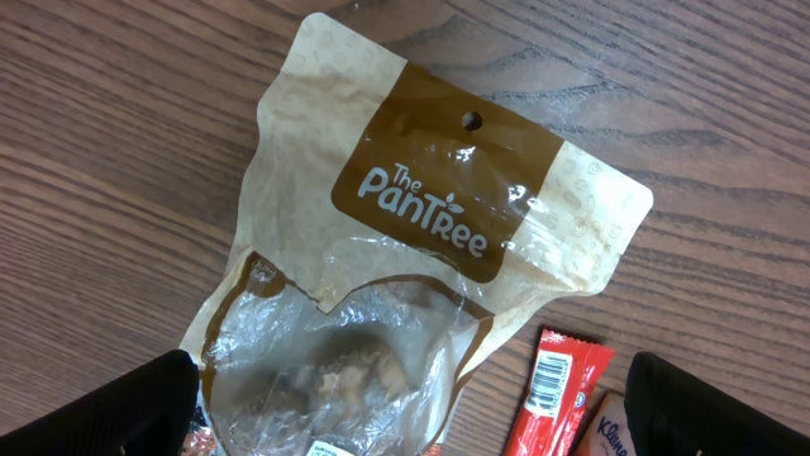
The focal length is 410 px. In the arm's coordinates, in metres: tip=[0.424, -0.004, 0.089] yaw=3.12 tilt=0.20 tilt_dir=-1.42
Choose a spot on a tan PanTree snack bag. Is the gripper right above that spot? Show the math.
Tan PanTree snack bag: at (432, 217)
Going straight down, the gripper lands at: (409, 272)
Error right in the image ≈ 0.008 m
Error up in the image ≈ 0.022 m
Image right, in the arm's axes = (cos(yaw), sin(yaw)) = (cos(3.12), sin(3.12)) = (-1.000, 0.022)
Image up, in the arm's axes = (-sin(yaw), cos(yaw)) = (-0.022, -1.000)
Move = error right × image right + error up × image up = 0.008 × (-1.000, 0.022) + 0.022 × (-0.022, -1.000) = (-0.008, -0.022) m
Target = tip + move = (0.424, -0.004) + (-0.008, -0.022) = (0.416, -0.026) m
Length of the move = √((-0.008)² + (-0.022)²) = 0.023 m
Lined up (within 0.02 m)? 0.023 ≥ 0.02, so no
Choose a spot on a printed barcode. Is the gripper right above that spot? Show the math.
Printed barcode: at (552, 366)
Going straight down, the gripper lands at: (409, 272)
Error right in the image ≈ 0.065 m
Error up in the image ≈ -0.053 m
Image right, in the arm's axes = (cos(yaw), sin(yaw)) = (cos(3.12), sin(3.12)) = (-1.000, 0.022)
Image up, in the arm's axes = (-sin(yaw), cos(yaw)) = (-0.022, -1.000)
Move = error right × image right + error up × image up = 0.065 × (-1.000, 0.022) + (-0.053) × (-0.022, -1.000) = (-0.064, 0.054) m
Target = tip + move = (0.424, -0.004) + (-0.064, 0.054) = (0.360, 0.050) m
Length of the move = √((-0.064)² + 0.054²) = 0.084 m
Lined up (within 0.02 m)? 0.084 ≥ 0.02, so no
